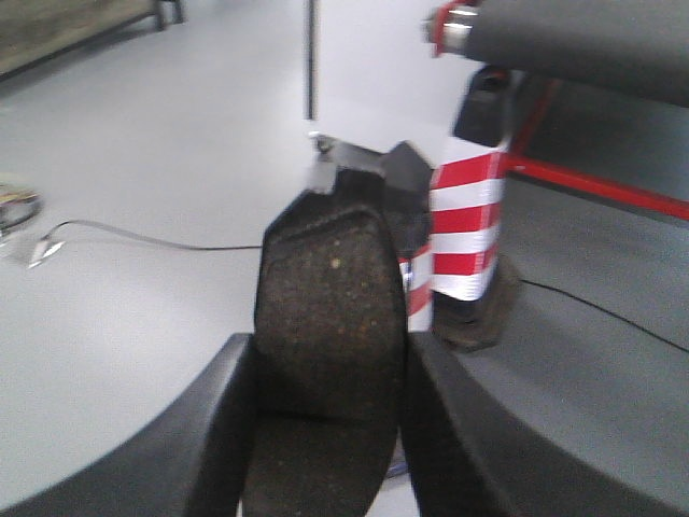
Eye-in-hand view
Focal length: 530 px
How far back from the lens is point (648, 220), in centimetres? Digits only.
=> 178.3
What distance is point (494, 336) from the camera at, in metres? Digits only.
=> 1.381
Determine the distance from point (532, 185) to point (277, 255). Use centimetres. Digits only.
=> 194.7
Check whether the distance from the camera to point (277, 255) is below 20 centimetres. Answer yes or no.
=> yes
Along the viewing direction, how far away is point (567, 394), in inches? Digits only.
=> 50.8
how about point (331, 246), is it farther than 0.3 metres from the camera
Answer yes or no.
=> no
